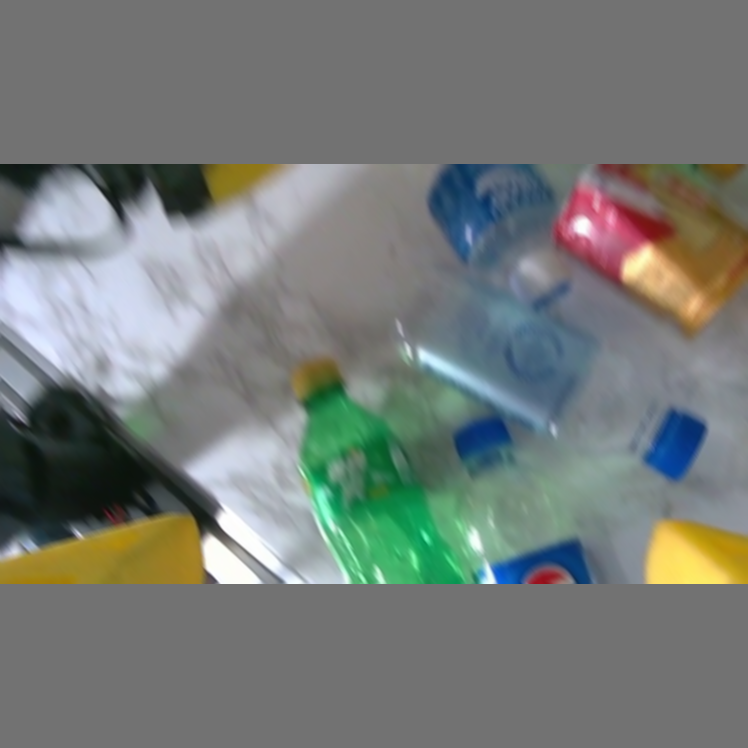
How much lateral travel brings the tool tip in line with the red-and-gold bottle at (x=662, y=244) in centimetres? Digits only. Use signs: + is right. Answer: 11.0
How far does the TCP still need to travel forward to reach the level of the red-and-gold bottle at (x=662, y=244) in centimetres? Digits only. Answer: 17.7
